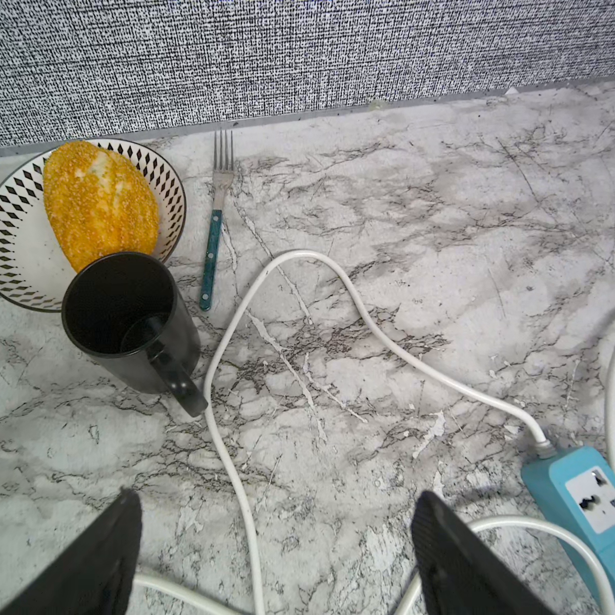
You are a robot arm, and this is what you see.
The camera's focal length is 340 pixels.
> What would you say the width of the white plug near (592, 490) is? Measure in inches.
1.2
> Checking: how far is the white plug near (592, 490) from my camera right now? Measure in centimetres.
25.2
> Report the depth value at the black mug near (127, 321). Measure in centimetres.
31.4
